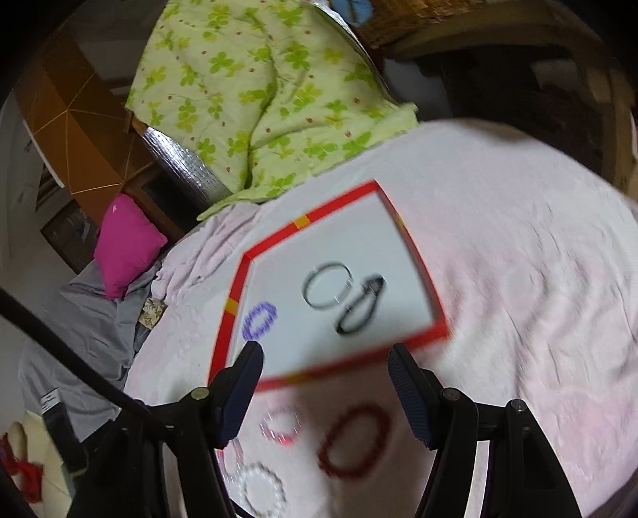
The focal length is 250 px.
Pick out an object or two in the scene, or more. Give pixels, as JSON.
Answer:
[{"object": "dark red bracelet", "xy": [355, 440]}]

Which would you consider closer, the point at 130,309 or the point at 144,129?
the point at 130,309

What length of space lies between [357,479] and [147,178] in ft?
4.081

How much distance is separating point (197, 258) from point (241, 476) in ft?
1.939

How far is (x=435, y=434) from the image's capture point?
0.062 metres

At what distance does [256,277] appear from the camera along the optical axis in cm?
40.1

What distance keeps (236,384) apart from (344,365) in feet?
0.424

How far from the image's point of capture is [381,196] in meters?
0.350

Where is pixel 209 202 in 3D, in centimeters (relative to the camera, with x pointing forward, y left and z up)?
(104.8, 55.0, 37.9)

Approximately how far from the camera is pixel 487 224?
0.731ft

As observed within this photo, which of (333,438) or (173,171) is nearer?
(333,438)

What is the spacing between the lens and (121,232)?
2.338ft

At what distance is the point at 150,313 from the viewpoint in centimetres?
67.0

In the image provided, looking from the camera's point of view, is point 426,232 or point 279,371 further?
point 426,232

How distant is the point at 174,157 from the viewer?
873 millimetres

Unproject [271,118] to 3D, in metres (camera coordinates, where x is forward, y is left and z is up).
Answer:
(0.718, 0.186, 0.575)

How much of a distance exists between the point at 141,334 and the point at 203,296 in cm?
39.9

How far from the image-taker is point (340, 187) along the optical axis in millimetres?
479
